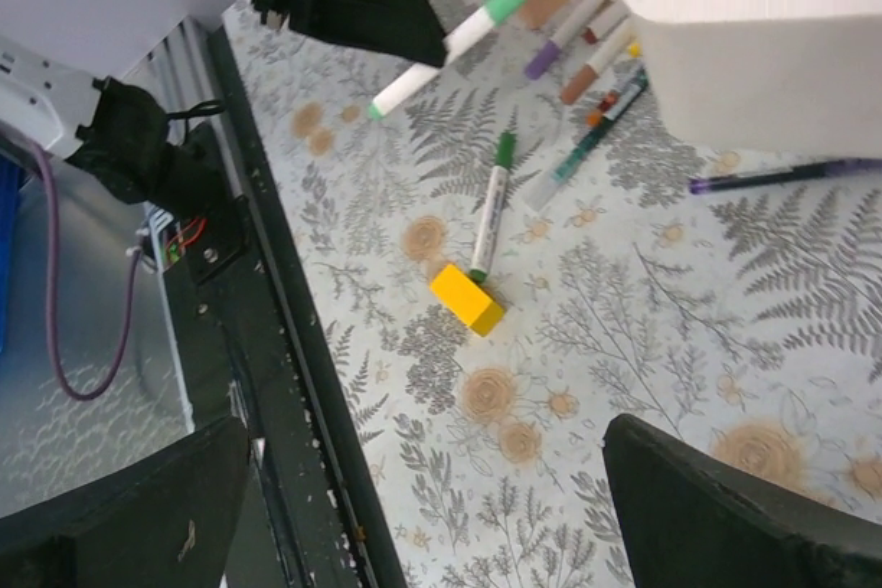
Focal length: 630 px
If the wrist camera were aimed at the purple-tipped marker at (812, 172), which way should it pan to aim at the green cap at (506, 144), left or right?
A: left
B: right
A
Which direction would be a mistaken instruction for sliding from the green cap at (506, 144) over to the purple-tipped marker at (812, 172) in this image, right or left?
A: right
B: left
B
